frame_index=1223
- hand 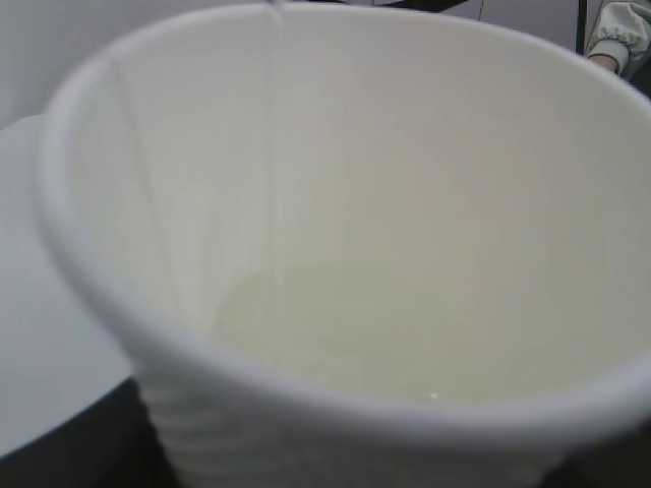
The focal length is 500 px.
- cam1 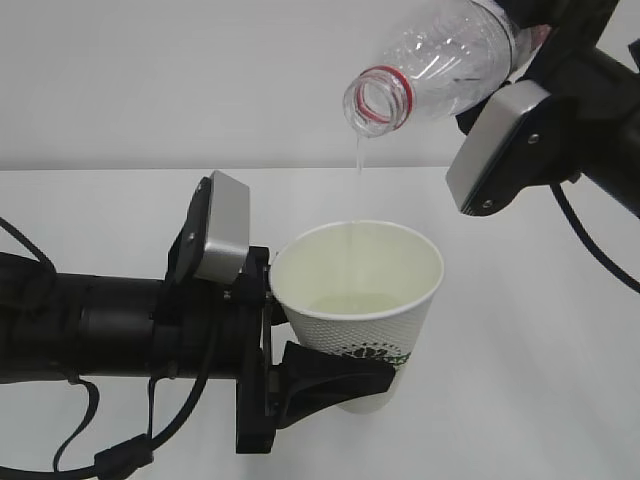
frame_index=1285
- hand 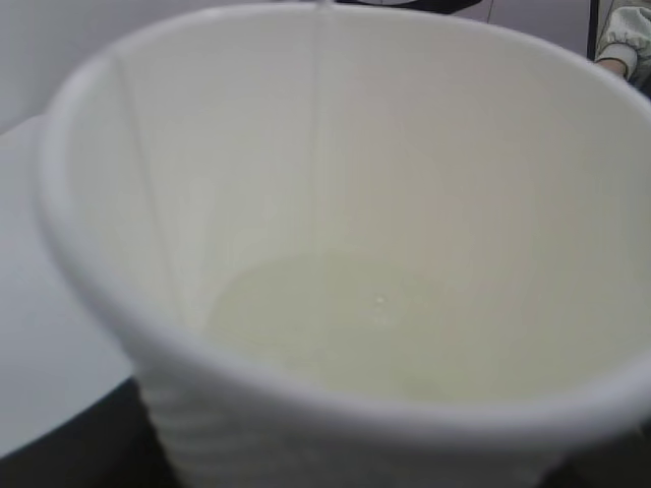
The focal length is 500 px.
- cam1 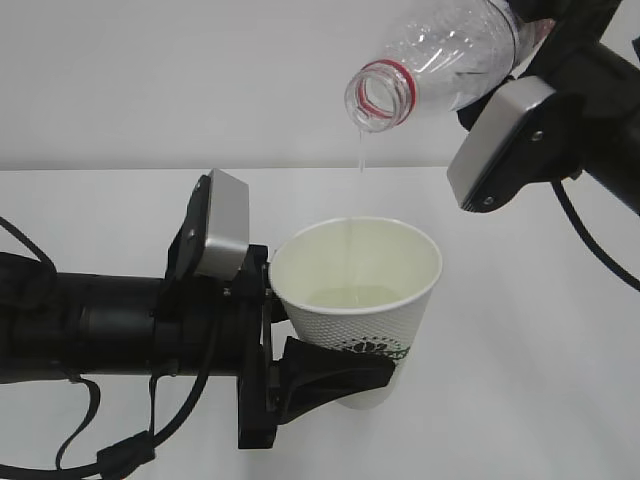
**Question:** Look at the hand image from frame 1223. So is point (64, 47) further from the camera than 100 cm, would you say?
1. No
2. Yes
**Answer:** 1

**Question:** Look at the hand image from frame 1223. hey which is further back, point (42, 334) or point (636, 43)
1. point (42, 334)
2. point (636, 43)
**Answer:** 2

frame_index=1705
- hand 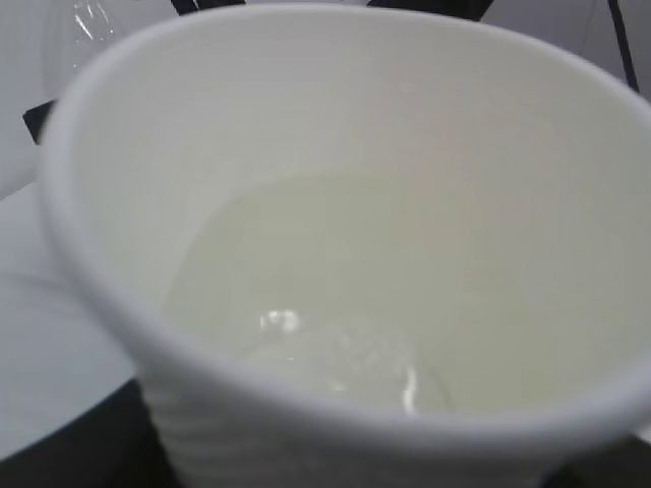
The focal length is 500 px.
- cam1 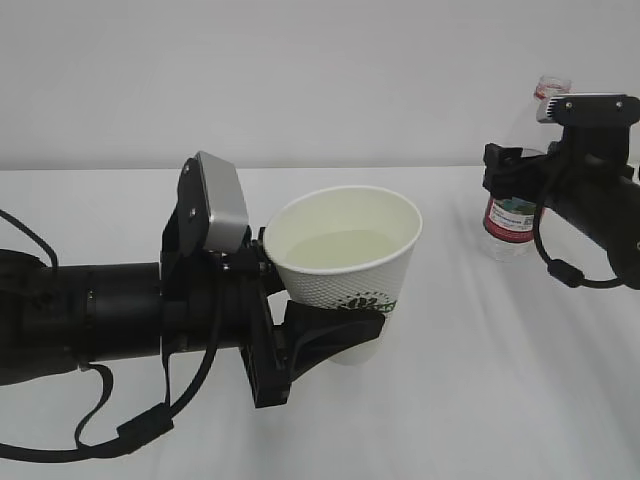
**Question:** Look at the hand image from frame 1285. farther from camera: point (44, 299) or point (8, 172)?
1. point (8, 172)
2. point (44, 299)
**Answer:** 1

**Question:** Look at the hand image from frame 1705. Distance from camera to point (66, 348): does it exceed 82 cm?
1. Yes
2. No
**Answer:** 2

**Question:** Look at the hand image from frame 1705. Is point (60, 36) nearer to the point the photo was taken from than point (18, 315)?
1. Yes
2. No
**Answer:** 2

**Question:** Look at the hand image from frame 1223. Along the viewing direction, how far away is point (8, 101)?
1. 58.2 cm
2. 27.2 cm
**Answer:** 1

